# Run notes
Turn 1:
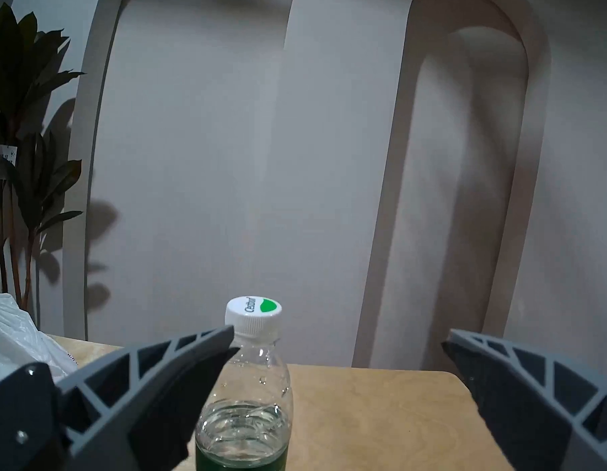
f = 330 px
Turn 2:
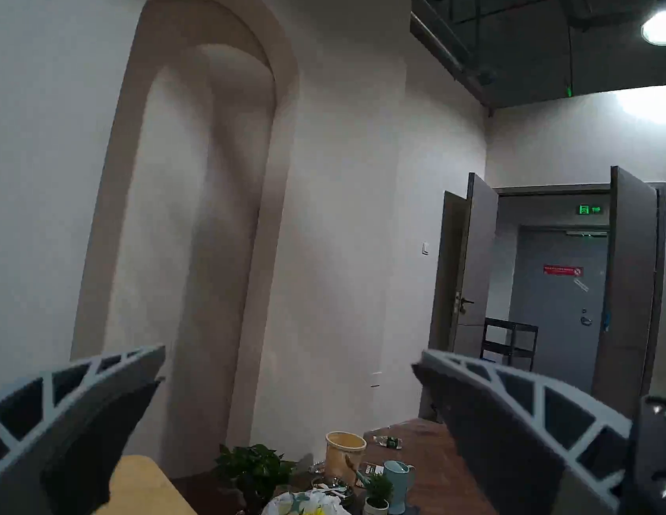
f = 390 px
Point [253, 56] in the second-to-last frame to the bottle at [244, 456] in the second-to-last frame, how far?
5.3 feet.
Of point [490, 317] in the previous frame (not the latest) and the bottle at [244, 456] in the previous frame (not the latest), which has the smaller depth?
The bottle at [244, 456] in the previous frame (not the latest).
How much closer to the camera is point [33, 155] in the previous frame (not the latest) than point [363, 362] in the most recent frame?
3.5 feet.
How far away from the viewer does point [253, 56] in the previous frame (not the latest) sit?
4.8 feet.
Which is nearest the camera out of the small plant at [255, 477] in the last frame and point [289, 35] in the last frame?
The small plant at [255, 477] in the last frame.
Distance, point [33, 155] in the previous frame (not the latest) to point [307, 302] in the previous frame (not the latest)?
4.1 feet.
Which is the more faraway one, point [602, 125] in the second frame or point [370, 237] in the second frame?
Point [602, 125] in the second frame.
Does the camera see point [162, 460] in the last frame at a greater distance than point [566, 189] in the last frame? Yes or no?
No.
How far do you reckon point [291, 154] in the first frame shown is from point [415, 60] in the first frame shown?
2.7 feet.
